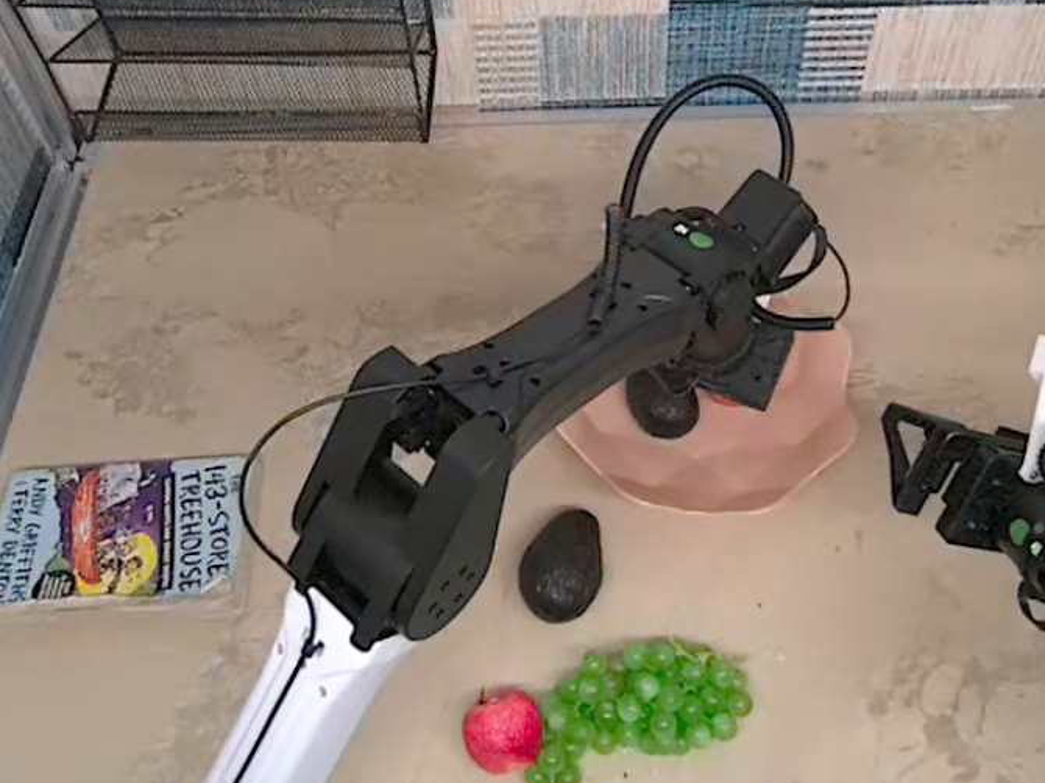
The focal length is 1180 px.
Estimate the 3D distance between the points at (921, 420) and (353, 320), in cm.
53.4
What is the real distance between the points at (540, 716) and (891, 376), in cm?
42.0
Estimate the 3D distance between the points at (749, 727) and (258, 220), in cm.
65.5
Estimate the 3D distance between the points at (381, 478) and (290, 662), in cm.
10.7
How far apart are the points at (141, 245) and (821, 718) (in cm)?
74.3
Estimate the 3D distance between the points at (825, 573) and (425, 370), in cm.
46.1
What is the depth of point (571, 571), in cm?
86.3
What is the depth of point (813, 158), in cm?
119.2
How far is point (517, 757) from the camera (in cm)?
79.5
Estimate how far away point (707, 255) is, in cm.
73.2
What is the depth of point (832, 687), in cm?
86.6
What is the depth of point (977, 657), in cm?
87.9
